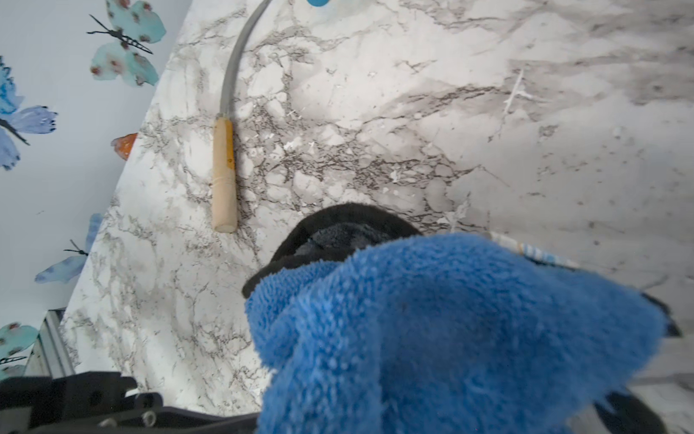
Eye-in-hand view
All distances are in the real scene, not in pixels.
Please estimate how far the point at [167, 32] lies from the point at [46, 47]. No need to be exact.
distance from the point at [167, 32] to the point at [46, 47] is roughly 0.17 m
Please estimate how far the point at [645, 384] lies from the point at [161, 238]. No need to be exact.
distance from the point at [645, 384] to the point at [161, 238] is roughly 0.44 m
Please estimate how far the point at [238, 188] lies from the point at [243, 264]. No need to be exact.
distance from the point at [238, 188] to the point at [243, 264] is roughly 0.08 m
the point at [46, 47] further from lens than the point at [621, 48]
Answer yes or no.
Yes.
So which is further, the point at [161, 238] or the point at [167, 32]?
Looking at the point at [161, 238] and the point at [167, 32], the one further back is the point at [167, 32].
